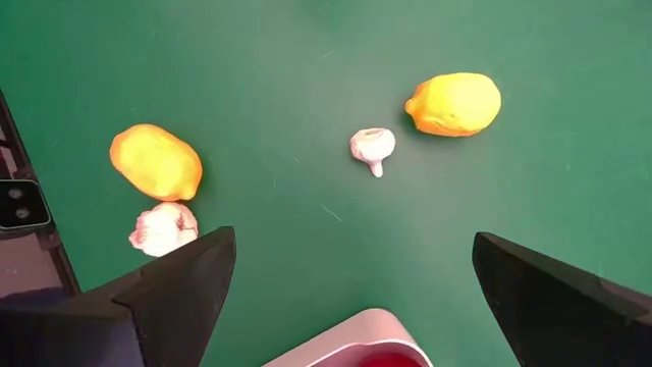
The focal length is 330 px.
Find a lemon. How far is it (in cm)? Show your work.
Pixel: (459, 102)
Edges: (404, 104), (501, 104)
Apparent size = 501 - 404 = 97 px
Actual size: about 7.1 cm
Distance from the camera = focal length * actual size / apparent size = 330 * 7.1 / 97 = 24.2 cm
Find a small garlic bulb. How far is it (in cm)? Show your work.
Pixel: (372, 148)
Edges: (361, 161), (389, 130)
Apparent size = sqrt((389 - 361)^2 + (161 - 130)^2) = 42 px
Actual size: about 3.3 cm
Distance from the camera = focal length * actual size / apparent size = 330 * 3.3 / 42 = 25.9 cm
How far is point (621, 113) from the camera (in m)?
0.28
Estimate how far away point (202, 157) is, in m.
0.29
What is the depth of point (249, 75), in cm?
29.1
